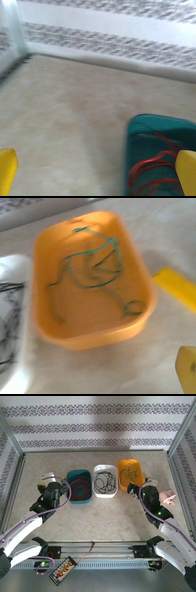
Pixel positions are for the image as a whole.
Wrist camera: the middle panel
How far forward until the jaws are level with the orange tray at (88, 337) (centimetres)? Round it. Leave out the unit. 12
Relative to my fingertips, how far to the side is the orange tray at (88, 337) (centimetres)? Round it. 2 to the right
